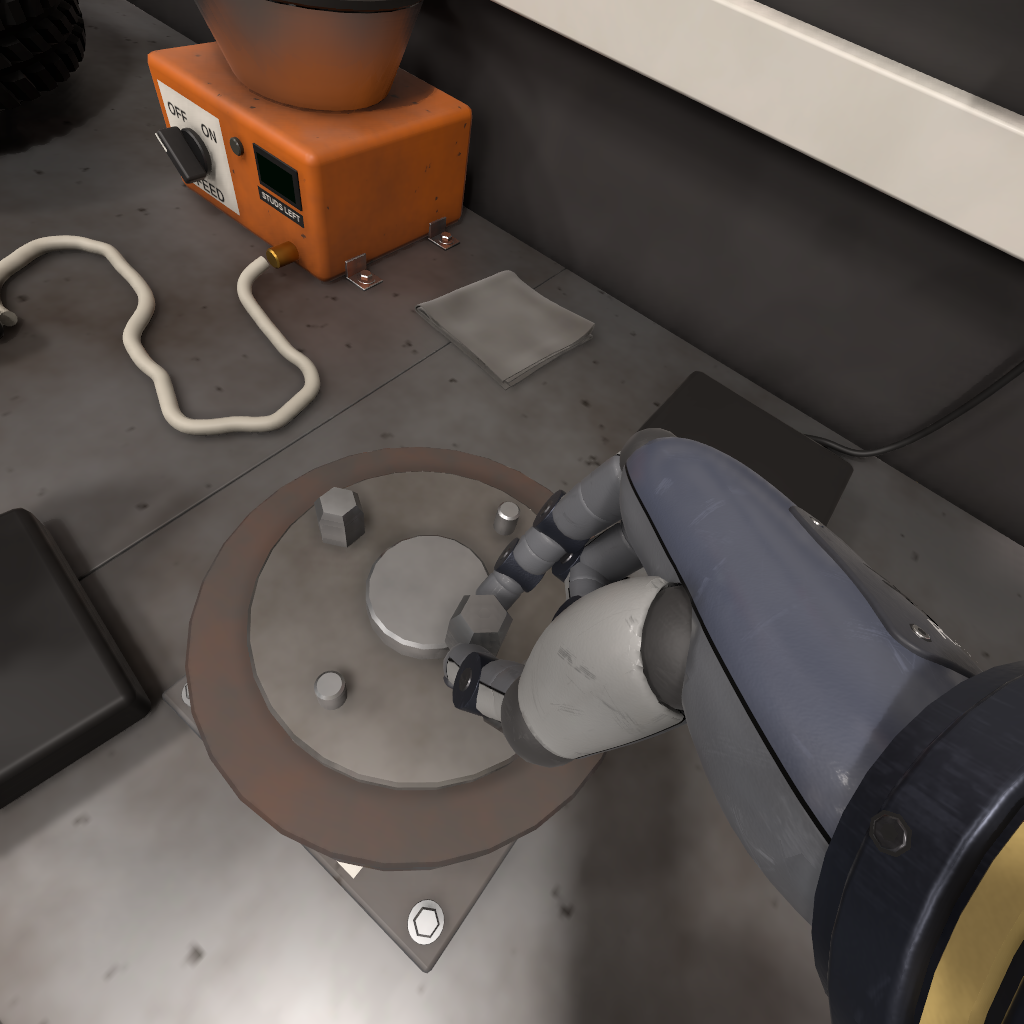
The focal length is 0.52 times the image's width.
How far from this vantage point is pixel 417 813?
0.208 metres

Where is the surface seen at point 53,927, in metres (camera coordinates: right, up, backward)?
(-0.210, -0.191, -0.252)

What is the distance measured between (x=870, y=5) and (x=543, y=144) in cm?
29.2

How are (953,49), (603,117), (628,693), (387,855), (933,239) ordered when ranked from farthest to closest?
(603,117)
(933,239)
(953,49)
(387,855)
(628,693)

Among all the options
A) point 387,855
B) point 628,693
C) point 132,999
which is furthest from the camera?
point 132,999

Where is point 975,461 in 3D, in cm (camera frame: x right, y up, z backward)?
(42.5, 4.6, -50.4)

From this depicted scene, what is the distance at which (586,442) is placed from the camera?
0.486 meters

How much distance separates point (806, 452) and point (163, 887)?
51.0 centimetres

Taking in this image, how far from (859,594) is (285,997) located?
12.32 inches

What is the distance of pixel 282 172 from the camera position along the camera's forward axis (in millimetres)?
467

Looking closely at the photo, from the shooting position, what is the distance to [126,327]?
448mm

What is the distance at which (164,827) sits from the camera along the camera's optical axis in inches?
11.03

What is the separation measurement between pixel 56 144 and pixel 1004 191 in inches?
33.94

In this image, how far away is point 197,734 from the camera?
297 millimetres

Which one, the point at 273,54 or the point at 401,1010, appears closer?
the point at 401,1010

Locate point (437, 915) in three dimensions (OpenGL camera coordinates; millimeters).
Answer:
(-36, -198, -270)

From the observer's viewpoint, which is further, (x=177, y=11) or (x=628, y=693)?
(x=177, y=11)

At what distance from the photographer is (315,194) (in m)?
0.467

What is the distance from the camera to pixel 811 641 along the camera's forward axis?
76 mm

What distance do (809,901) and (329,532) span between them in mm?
215

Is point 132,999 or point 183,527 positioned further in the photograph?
point 183,527

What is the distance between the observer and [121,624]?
331mm

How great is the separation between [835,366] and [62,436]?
65.3 cm
